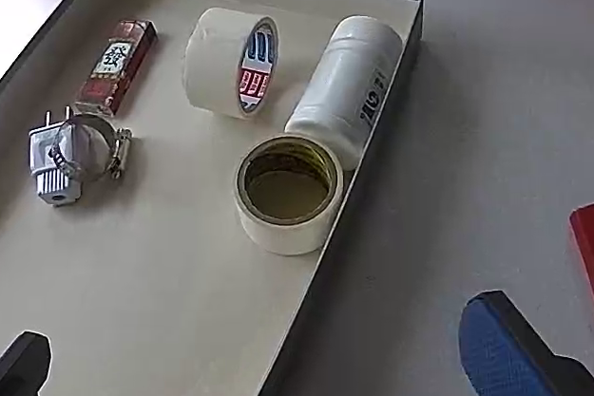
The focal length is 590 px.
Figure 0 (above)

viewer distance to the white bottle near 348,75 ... 26.2 cm
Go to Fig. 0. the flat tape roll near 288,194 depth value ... 27.8 cm
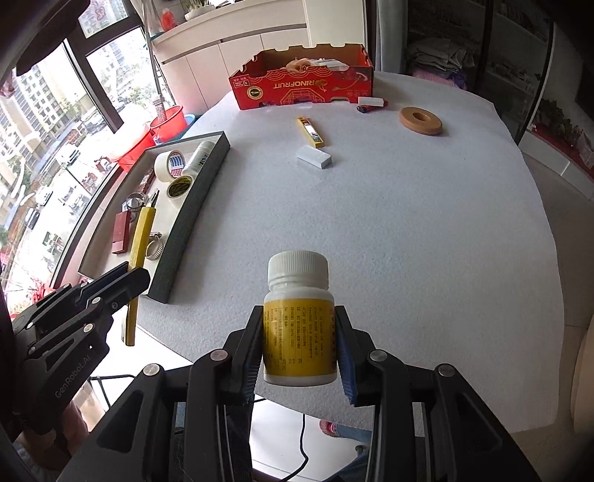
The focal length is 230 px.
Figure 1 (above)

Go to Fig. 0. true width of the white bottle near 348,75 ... 3.5 cm
